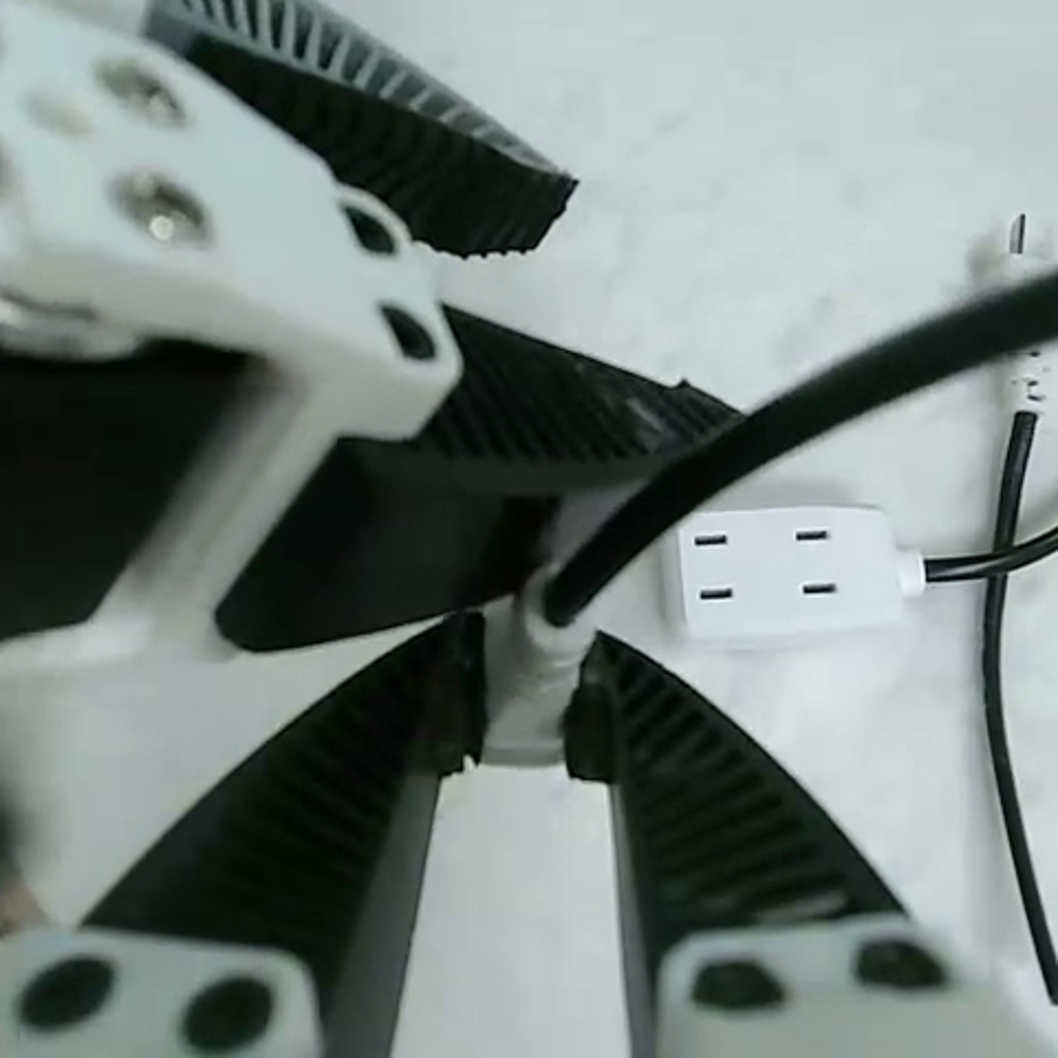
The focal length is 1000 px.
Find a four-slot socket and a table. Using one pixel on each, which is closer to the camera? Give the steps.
Four-slot socket: at (781, 574), depth ≈ 21.9 cm
Table: at (836, 133), depth ≈ 28.6 cm
Comparison: 21.9 < 28.6
Closer to the camera: four-slot socket
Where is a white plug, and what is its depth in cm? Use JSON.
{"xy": [523, 706], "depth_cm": 12.4}
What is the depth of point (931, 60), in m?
0.29
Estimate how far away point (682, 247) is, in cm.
27.5
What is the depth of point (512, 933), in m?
0.21
